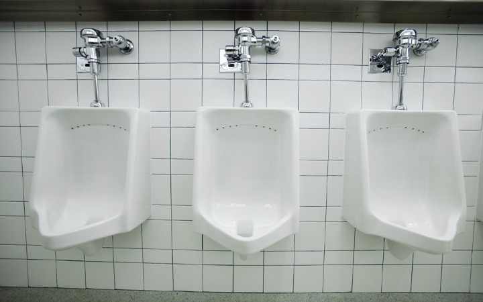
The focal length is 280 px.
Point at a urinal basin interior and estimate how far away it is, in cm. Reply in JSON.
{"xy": [245, 172], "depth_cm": 129.1}
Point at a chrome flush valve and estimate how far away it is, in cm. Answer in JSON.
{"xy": [94, 53], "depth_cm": 124.9}
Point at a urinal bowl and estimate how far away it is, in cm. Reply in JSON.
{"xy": [90, 175], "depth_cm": 131.7}
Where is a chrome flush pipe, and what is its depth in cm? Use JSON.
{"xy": [244, 53], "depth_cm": 121.4}
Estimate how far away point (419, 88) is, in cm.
134.4
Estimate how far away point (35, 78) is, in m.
1.361
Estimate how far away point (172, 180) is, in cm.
135.8
